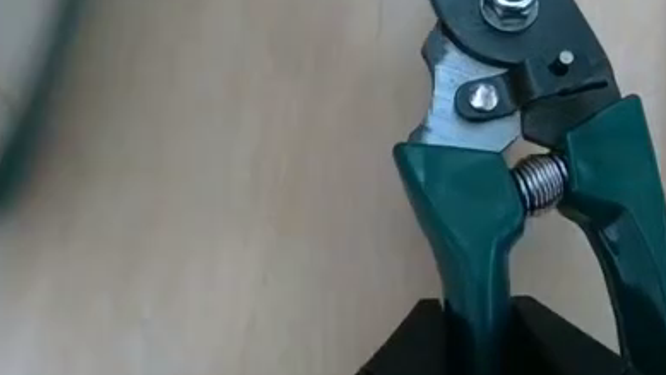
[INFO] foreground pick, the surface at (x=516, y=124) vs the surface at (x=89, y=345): the surface at (x=516, y=124)
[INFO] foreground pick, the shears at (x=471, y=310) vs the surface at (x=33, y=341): the shears at (x=471, y=310)
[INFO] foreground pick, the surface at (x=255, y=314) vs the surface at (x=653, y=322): the surface at (x=653, y=322)
